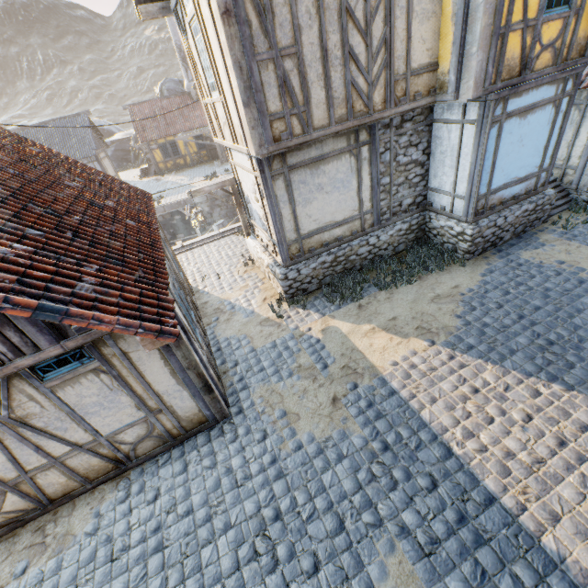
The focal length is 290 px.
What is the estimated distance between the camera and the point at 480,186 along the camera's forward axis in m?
7.53

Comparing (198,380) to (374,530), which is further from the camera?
(198,380)

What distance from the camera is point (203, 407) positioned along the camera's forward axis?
544 cm

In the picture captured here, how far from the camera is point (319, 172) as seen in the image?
7.18 meters

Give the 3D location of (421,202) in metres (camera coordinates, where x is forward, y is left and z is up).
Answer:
(9.04, -3.91, 2.81)

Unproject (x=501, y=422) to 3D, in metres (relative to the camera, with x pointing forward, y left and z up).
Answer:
(4.83, -3.41, -2.11)

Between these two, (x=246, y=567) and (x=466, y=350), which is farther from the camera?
(x=466, y=350)

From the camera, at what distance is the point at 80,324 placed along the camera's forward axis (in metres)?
2.94

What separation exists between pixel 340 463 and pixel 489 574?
2.12m

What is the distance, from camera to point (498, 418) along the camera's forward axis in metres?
4.88

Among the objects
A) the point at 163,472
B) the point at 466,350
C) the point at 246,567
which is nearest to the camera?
the point at 246,567

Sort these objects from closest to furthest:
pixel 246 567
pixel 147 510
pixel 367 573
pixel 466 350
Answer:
pixel 367 573
pixel 246 567
pixel 147 510
pixel 466 350

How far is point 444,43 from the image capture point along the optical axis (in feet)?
20.3

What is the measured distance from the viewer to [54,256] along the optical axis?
11.7 feet

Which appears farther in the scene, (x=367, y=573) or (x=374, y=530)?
(x=374, y=530)

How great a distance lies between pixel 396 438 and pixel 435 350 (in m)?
2.16

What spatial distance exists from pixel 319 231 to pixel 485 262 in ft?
15.5

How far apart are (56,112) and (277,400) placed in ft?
310

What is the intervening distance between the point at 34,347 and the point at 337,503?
4.58 metres

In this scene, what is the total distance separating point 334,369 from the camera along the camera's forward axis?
6305 millimetres

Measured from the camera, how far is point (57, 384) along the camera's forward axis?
13.4ft

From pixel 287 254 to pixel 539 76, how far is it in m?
7.03

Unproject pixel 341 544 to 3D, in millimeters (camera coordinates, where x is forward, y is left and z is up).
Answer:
(4000, -644, -3406)
